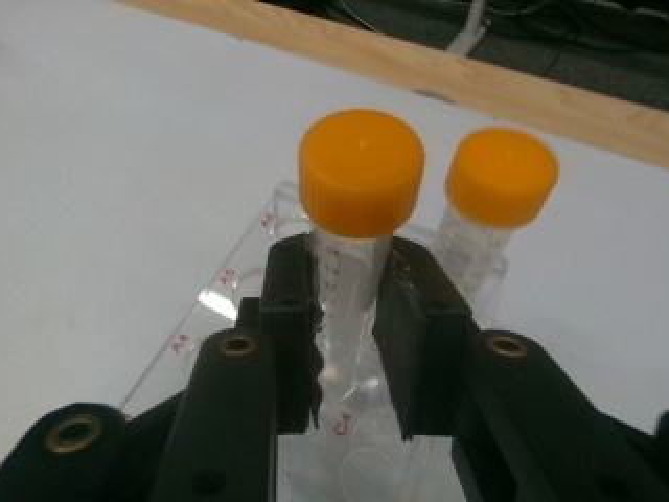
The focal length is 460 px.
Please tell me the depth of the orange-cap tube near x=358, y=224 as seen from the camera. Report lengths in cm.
6.3 cm
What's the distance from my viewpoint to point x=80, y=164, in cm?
25.8 cm
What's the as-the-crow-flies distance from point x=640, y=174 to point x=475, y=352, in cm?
26.6 cm
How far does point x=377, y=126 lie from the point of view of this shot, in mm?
64 mm
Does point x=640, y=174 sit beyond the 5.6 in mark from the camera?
yes
